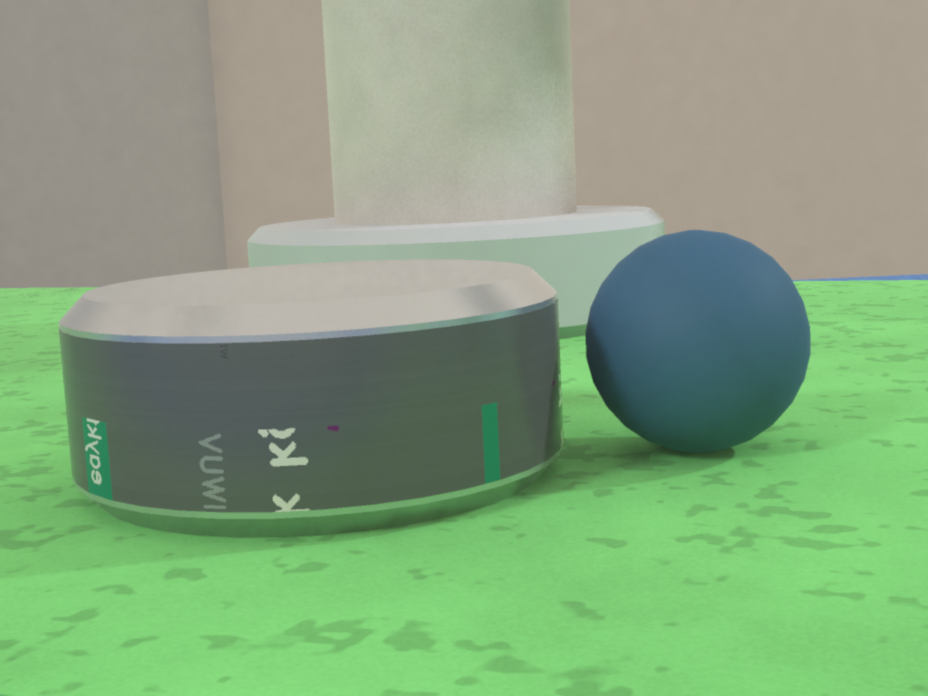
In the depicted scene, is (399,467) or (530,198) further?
(530,198)

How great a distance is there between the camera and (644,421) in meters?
0.230

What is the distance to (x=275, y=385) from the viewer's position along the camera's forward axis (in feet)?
0.626

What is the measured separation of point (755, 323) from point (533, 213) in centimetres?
20.3

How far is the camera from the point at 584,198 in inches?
149.68

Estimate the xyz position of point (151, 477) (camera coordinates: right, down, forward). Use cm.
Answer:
(-4.7, 1.9, 19.9)

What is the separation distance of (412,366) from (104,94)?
4242 millimetres

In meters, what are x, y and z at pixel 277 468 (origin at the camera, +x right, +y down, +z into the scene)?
(-0.027, 0.017, 0.193)

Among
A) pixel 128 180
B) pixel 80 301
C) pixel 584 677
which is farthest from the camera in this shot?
pixel 128 180

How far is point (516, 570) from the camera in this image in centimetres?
17.7

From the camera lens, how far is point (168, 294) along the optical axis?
0.705ft

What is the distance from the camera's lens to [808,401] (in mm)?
282

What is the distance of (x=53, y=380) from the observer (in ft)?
1.192

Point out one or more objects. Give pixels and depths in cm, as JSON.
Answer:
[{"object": "ball", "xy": [698, 341], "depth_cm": 22.0}]

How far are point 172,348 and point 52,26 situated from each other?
4.140 m

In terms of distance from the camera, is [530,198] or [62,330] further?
[530,198]

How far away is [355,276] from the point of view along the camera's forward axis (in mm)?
232
